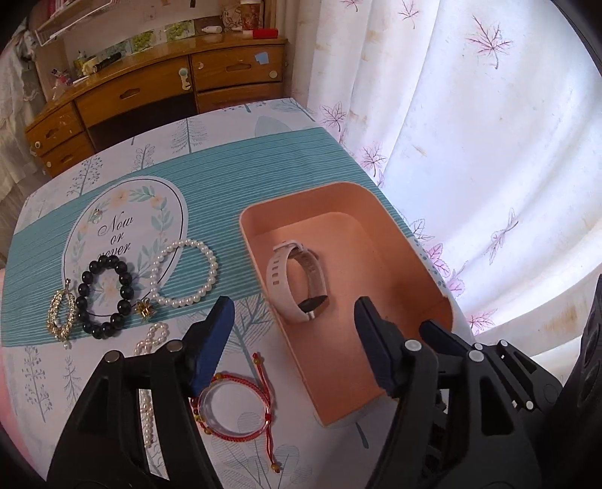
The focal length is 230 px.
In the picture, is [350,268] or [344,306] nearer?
[344,306]

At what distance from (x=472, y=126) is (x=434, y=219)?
0.180 meters

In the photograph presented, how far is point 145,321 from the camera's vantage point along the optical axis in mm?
174

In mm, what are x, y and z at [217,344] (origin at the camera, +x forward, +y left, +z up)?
(87, 33, -46)

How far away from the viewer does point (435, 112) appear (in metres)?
0.234

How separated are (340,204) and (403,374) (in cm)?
20.0

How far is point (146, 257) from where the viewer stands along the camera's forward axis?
0.209 metres

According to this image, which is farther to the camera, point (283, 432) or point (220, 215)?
point (220, 215)

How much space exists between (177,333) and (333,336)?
0.450ft

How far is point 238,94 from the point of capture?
2.453 ft

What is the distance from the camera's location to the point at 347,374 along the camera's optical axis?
164 mm

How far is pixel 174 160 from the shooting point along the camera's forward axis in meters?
0.293

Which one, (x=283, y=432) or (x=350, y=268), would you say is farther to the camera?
(x=350, y=268)

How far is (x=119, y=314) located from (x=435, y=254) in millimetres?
512

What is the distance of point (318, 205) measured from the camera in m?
0.234

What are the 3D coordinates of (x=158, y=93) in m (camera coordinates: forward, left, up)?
(0.616, 0.500, 0.525)

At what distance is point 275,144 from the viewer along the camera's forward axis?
32.1cm

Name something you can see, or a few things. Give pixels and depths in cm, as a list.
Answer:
- peach tray [383, 241]: 21.7 cm
- tablecloth [263, 162]: 29.7 cm
